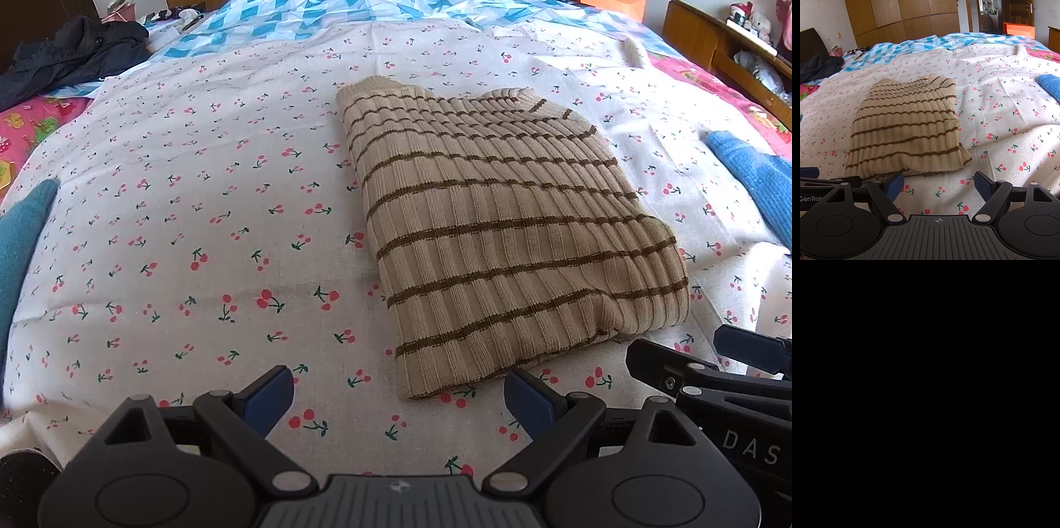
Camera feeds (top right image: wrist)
Question: Give me the depth of the spot at pixel [934, 79].
Answer: About 321 millimetres.

Question: How far is the bed stand wooden wardrobes near [903, 22] from me, looking through this camera?
Answer: About 1815 millimetres.

Question: Can you tell me whether the wide bed near [1009, 111] or the spot at pixel [897, 42] is closer to the camera?
Answer: The wide bed near [1009, 111].

Question: How far is the spot at pixel [910, 109] from where the picture was taken?
Answer: About 237 millimetres.

Question: Verify: the spot at pixel [976, 132] has smaller depth from the camera than the spot at pixel [992, 36]. Write 1 for yes and 0 for no.
Answer: 1

Question: Say the depth of the spot at pixel [900, 93].
Answer: About 291 millimetres.

Question: Give the 3D distance separating the spot at pixel [897, 42] and the wide bed near [1009, 111].
Answer: About 2368 millimetres.

